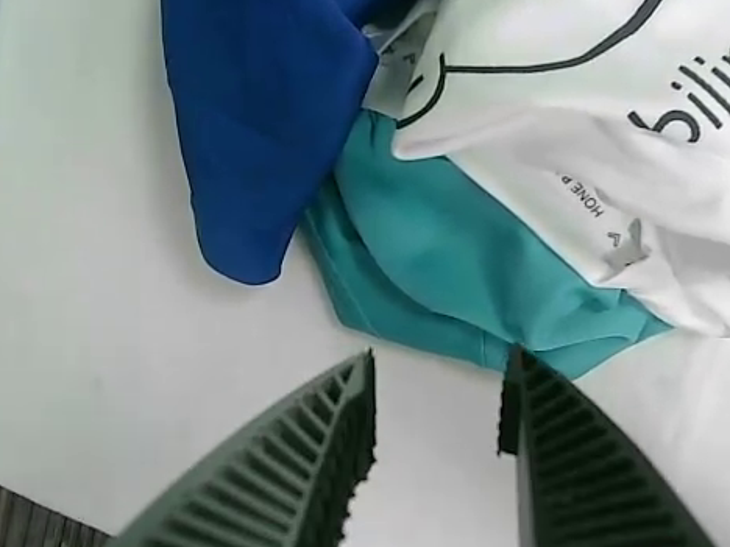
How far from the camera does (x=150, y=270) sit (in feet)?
1.102

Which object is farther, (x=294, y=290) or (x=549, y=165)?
(x=294, y=290)

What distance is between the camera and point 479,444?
0.289 metres

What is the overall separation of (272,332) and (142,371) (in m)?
0.070

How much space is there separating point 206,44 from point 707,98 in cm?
17.0

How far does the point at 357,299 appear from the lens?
0.287 metres

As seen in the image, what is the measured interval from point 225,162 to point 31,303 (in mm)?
161

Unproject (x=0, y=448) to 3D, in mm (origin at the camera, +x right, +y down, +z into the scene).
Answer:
(-181, 87, 371)

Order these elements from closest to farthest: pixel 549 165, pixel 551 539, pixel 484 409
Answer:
pixel 551 539, pixel 549 165, pixel 484 409

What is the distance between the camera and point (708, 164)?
0.180 meters

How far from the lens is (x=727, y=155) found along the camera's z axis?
0.591ft

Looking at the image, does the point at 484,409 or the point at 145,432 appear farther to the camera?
the point at 145,432

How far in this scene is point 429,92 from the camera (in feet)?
0.636

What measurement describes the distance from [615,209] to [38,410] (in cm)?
29.1

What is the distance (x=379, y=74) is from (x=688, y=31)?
0.103 metres

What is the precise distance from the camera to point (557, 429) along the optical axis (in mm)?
104

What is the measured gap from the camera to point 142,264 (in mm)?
337

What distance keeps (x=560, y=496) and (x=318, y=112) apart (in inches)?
7.05

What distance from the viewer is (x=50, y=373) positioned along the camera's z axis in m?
0.358

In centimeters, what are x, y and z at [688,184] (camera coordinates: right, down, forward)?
(8.6, -2.4, 18.2)

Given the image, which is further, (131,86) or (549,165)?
(131,86)

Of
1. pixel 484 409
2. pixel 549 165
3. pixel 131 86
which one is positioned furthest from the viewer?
pixel 131 86

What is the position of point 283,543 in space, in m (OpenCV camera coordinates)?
(-0.010, 0.032, 0.087)
